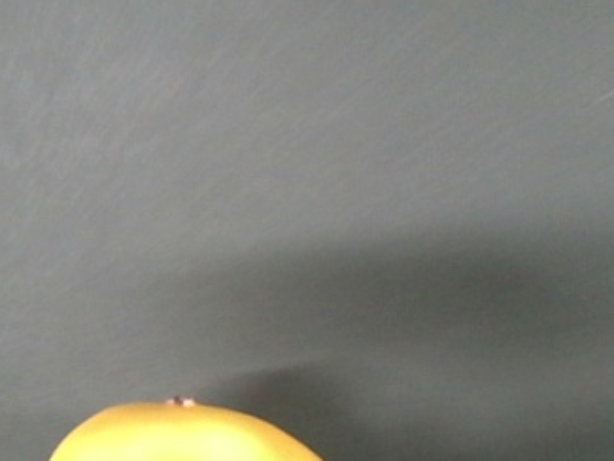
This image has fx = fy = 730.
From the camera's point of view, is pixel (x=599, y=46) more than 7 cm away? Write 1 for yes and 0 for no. 1
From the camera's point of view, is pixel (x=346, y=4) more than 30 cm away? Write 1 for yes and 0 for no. 0
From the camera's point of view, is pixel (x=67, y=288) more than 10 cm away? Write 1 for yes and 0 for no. 1
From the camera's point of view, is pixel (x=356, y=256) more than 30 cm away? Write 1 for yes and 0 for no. 0
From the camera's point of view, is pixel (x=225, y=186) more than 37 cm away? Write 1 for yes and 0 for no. 0
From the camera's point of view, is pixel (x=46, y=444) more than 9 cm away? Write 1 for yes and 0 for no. 1
